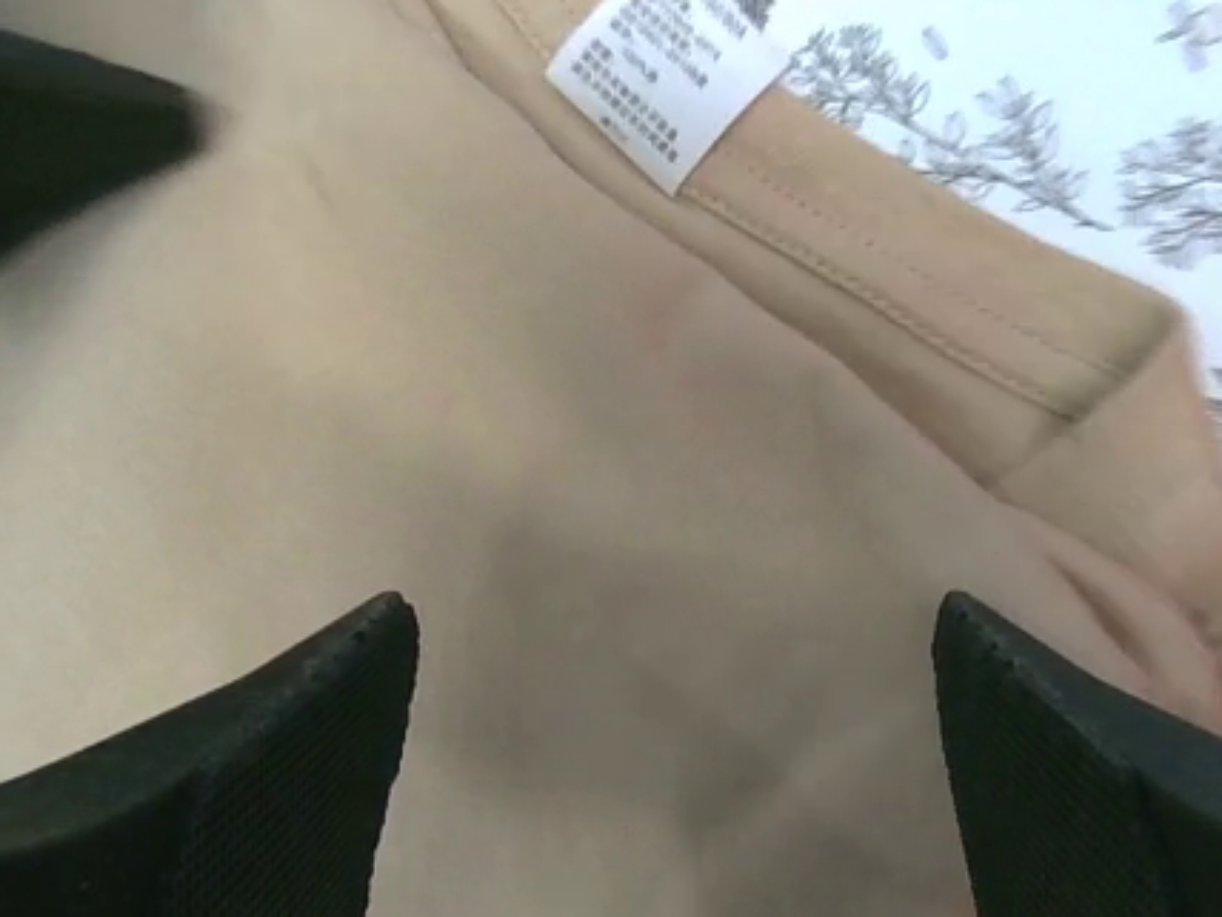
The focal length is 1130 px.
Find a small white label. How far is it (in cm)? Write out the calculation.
Pixel: (663, 67)
Edge pixels: (605, 130), (729, 0)
Span in pixels = √((729 − 605)² + (130 − 0)²) = 180 px
True span ≈ 3.1 cm
Depth = focal length × true span ÷ span in pixels = 1130 × 3.1 ÷ 180 = 19.5 cm
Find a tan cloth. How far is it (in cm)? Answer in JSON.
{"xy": [669, 458], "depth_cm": 17.2}
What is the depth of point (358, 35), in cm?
18.0
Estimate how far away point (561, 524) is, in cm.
17.4
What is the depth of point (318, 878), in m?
0.111
